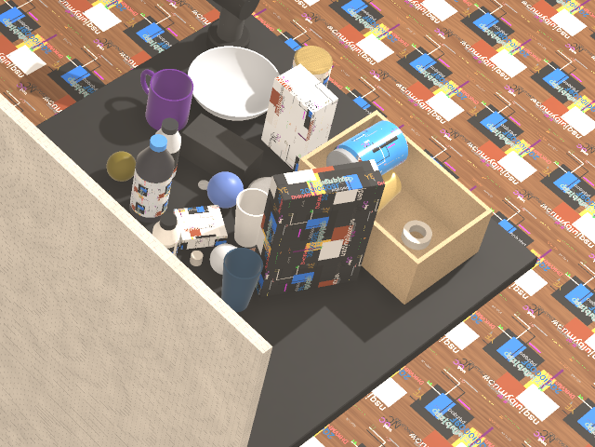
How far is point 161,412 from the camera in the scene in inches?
129.96

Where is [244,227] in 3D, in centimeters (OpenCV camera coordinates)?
(-9.5, 0.7, 359.1)

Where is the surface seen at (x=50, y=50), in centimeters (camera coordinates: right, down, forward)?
(-58.7, -41.0, 478.3)

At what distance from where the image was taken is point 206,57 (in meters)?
3.861

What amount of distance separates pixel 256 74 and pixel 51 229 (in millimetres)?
757

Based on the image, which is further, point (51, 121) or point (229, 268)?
point (51, 121)

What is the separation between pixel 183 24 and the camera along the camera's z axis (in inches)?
193.16

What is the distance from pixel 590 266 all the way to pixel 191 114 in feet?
4.041

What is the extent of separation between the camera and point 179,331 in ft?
10.235

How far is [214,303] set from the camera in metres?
3.011

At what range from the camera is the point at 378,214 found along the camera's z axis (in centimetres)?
373.4

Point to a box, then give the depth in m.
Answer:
(297, 115), 3.676 m

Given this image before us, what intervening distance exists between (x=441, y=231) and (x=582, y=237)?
40.50 inches

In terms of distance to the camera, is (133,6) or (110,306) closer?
(110,306)

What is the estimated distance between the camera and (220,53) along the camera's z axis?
152.53 inches

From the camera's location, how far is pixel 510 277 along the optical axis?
369.5 cm

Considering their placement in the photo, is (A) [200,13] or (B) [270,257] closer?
(B) [270,257]

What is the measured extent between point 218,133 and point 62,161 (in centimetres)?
62.7

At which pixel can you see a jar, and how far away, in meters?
[373, 146], 3.623 meters
